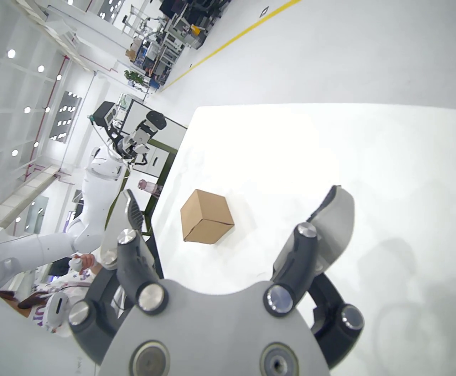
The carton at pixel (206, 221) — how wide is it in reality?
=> 4.8 in
